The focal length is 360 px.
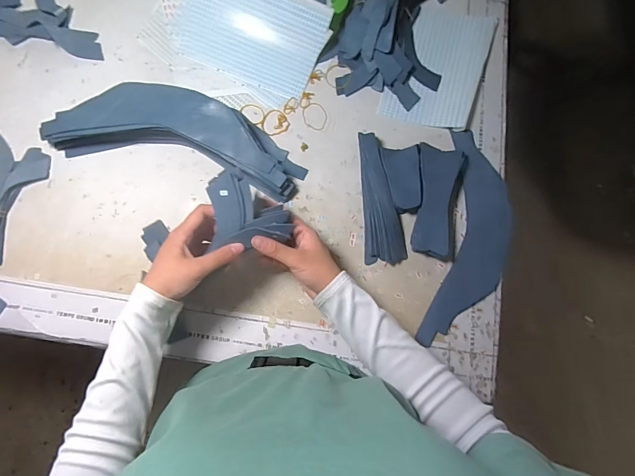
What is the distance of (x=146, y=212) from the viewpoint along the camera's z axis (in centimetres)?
49.1

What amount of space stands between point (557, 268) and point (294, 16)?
1350 mm

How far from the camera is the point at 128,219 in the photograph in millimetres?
486

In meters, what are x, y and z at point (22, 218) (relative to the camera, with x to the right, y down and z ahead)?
(-0.411, -0.027, 0.468)

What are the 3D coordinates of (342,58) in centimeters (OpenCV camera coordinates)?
(3.8, -28.2, 56.2)

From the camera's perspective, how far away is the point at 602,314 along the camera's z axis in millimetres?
1469

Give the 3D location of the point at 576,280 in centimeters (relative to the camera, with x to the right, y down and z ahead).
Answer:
(97.0, 15.6, 145.2)

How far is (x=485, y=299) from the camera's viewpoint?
51.7 centimetres

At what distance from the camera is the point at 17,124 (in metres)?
0.49

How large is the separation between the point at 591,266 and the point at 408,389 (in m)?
1.43

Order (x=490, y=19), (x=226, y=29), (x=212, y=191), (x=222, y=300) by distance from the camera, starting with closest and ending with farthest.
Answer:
(x=212, y=191), (x=222, y=300), (x=226, y=29), (x=490, y=19)

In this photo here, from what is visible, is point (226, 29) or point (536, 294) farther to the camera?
point (536, 294)

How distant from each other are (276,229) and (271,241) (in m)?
0.02

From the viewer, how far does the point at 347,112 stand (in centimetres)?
55.3

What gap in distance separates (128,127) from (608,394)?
5.800 ft

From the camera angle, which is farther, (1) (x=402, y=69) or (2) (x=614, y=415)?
(2) (x=614, y=415)

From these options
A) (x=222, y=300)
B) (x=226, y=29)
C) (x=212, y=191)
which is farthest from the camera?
(x=226, y=29)

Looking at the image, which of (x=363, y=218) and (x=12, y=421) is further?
(x=12, y=421)

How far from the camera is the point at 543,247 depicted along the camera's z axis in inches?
55.24

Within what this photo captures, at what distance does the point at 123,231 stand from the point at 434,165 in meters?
0.44

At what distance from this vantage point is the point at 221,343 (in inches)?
18.44

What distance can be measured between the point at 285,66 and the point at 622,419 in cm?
167.7

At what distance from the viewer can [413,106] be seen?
22.11 inches
